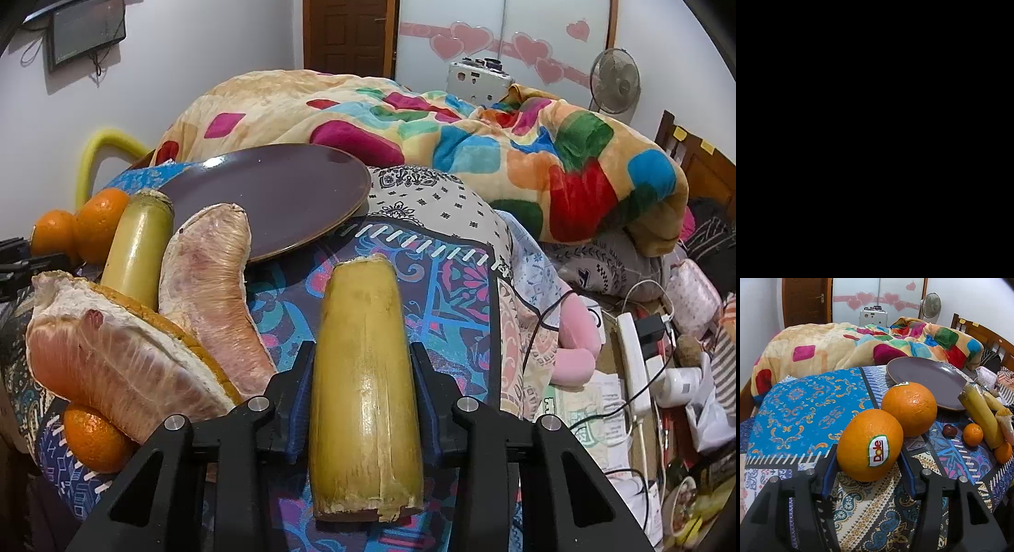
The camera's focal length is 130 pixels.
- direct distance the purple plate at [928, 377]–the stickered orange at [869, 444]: 0.236m.
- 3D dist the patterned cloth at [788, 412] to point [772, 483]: 0.144m.
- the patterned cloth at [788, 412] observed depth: 0.166m.
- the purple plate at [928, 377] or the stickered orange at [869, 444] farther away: The purple plate.
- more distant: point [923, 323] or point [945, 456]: Point [923, 323].
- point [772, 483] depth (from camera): 0.050m.
